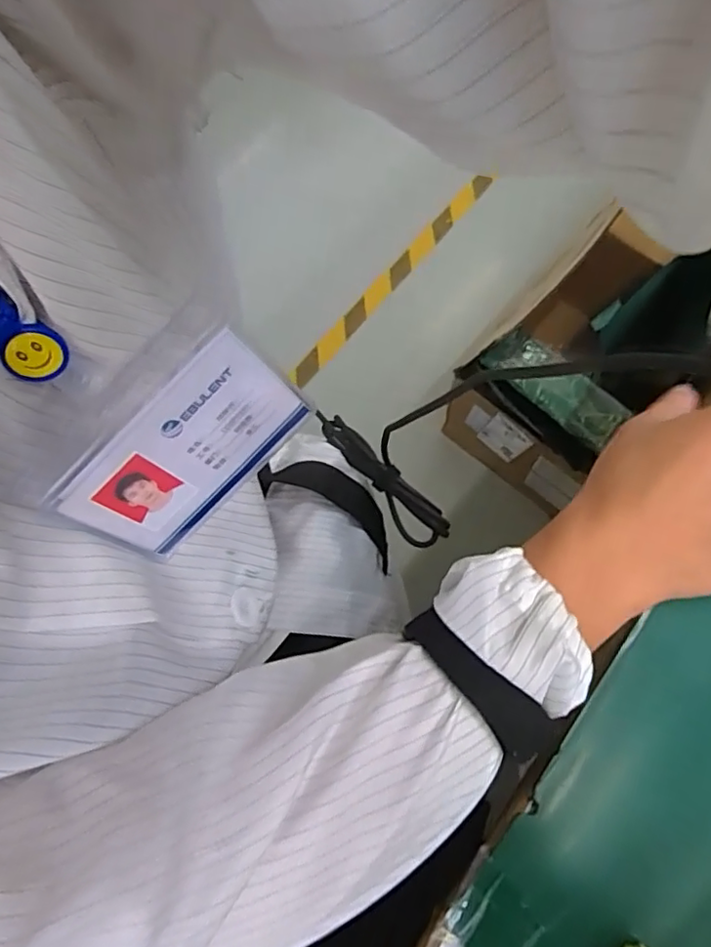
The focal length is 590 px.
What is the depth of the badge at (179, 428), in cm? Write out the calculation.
Edge pixels: (89, 528), (266, 362)
Physical span: about 9.9 cm
Apparent span = sqrt((266 - 89)^2 + (528 - 362)^2) = 243 px
Depth = focal length * physical span / apparent span = 590 * 9.9 / 243 = 24.0 cm
